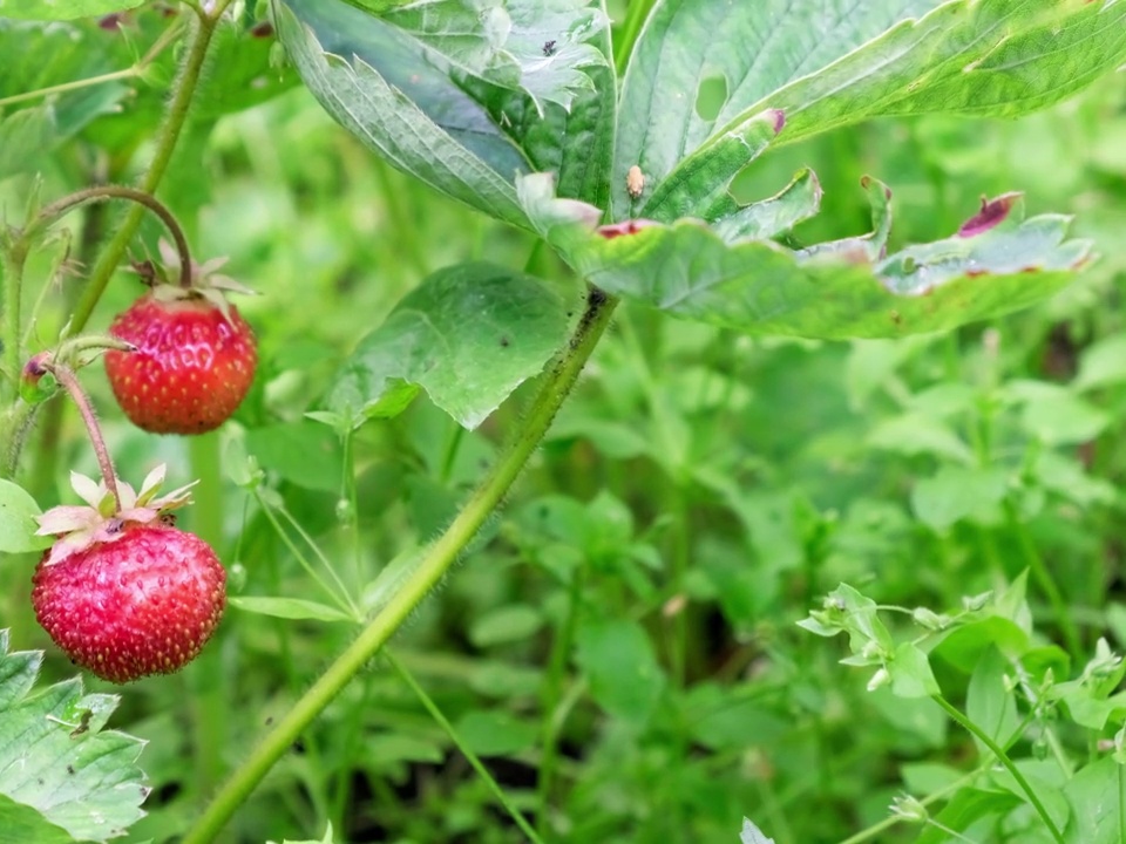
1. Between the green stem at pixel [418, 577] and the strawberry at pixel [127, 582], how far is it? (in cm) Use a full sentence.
The real-world distance between the strawberry at pixel [127, 582] and the green stem at pixel [418, 577] is approximately 3.6 cm.
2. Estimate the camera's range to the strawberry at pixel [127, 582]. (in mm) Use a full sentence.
The strawberry at pixel [127, 582] sits 268 mm from the camera.
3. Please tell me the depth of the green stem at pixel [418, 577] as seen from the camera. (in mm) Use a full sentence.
The distance between the lens and the green stem at pixel [418, 577] is 280 mm.
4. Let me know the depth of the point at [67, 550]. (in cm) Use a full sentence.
In camera coordinates, the point at [67, 550] has a depth of 26.8 cm.
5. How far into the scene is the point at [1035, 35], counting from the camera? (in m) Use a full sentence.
The camera is separated from the point at [1035, 35] by 0.274 m.
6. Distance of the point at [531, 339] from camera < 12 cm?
No
